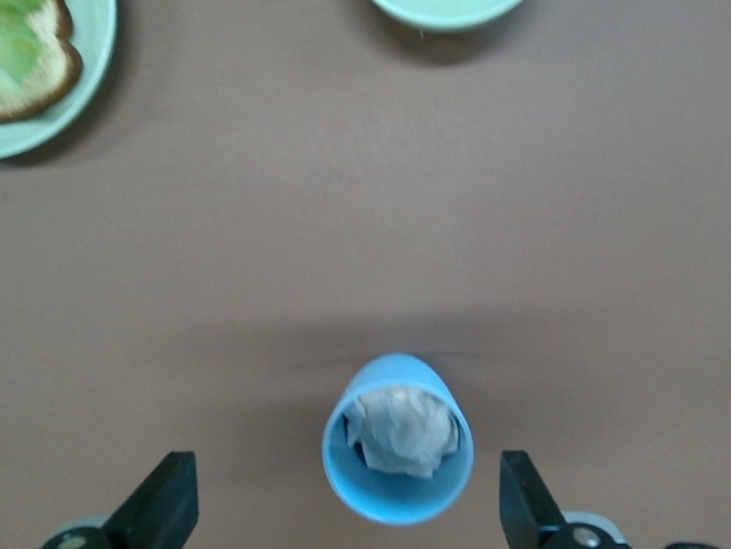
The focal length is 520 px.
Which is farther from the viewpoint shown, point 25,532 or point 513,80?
point 25,532

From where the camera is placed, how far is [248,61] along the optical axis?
1.154 feet

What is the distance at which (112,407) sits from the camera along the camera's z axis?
381 millimetres

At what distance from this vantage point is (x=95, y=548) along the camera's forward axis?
0.105m

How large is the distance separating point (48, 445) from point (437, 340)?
29.6cm

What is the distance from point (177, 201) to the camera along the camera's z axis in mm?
364

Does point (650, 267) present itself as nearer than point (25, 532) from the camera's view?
Yes

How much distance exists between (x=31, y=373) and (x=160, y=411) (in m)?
0.098

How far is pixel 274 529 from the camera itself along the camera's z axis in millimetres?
385

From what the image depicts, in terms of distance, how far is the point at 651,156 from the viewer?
346 millimetres

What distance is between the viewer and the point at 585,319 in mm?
359

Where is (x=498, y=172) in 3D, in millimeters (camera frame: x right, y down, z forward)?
(92, -70, 352)

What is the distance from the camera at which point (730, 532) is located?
36.9 cm

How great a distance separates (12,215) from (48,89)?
0.095 m

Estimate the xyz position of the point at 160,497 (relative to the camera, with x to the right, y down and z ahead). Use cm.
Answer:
(-5.0, 5.5, 12.8)

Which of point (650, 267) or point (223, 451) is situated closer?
point (650, 267)

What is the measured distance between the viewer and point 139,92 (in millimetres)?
357

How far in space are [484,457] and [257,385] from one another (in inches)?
6.76

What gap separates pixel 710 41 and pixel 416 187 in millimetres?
222

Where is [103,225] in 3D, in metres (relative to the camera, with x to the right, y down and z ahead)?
(-0.185, -0.034, 0.368)

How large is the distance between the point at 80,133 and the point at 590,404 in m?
0.407
